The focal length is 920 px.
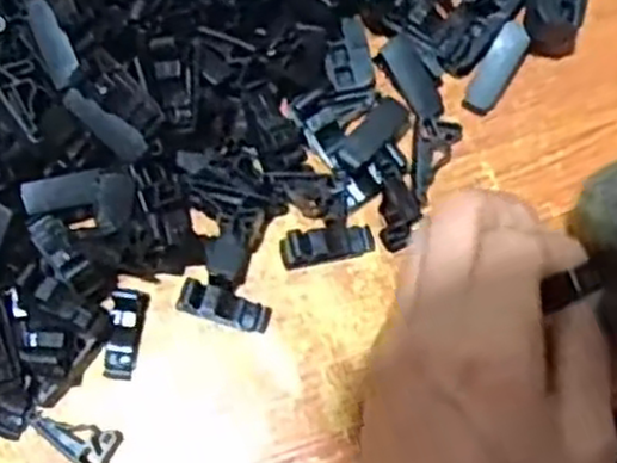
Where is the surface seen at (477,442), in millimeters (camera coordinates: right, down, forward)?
(44, 55, 242)

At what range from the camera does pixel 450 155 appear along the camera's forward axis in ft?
1.061

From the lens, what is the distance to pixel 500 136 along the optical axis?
1.071 ft

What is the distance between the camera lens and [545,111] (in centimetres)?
33.1

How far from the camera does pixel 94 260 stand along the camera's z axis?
27.9 centimetres

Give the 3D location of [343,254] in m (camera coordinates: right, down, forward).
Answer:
(0.011, 0.008, 0.305)

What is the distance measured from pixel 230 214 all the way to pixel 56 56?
0.073 m

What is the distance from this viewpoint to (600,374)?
0.274 meters

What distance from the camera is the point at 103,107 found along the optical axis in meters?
0.281

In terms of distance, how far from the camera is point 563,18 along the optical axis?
312 mm

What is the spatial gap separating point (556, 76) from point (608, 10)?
0.032 m

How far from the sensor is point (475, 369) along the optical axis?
0.246 m

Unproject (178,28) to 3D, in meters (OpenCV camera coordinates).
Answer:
(-0.042, -0.064, 0.293)

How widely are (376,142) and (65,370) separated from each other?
125mm

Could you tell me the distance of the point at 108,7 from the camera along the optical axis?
0.289 m
